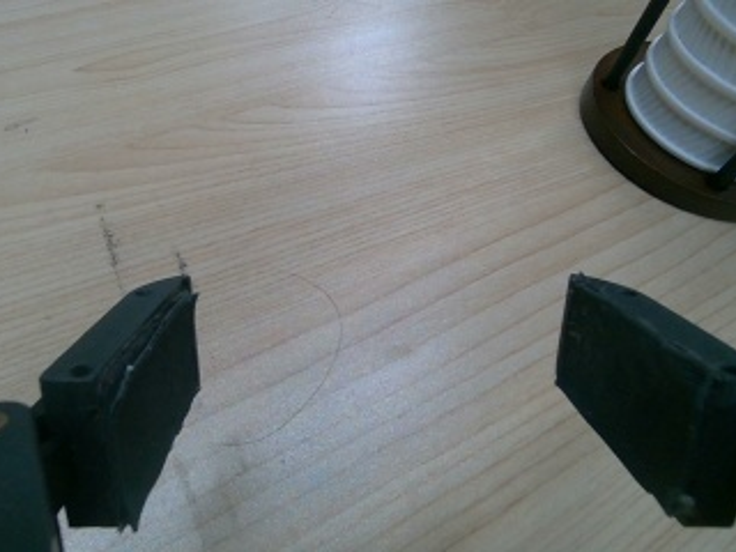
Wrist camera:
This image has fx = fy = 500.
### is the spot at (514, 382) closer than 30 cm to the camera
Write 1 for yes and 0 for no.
1

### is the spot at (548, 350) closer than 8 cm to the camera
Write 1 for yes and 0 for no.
0

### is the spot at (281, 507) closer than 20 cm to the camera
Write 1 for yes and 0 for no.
1

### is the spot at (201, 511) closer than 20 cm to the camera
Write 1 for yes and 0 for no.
1

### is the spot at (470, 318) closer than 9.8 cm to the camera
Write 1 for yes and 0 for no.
0

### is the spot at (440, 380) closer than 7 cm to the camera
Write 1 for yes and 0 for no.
0

